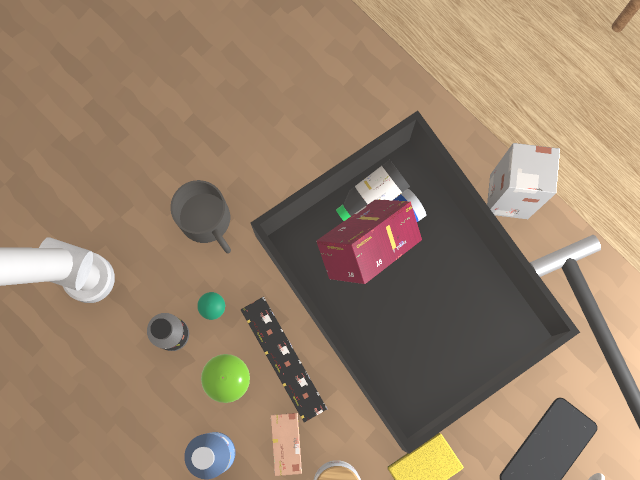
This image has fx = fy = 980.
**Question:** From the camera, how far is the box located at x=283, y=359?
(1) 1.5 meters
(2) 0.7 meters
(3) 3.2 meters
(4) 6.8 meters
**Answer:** 1

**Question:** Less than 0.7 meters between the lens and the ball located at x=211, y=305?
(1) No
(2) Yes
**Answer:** 1

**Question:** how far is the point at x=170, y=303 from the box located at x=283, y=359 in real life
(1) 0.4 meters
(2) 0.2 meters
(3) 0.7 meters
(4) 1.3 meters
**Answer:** 2

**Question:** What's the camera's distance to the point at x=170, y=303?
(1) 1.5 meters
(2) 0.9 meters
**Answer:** 1

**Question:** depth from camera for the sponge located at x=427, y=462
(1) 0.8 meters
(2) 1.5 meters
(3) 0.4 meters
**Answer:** 2

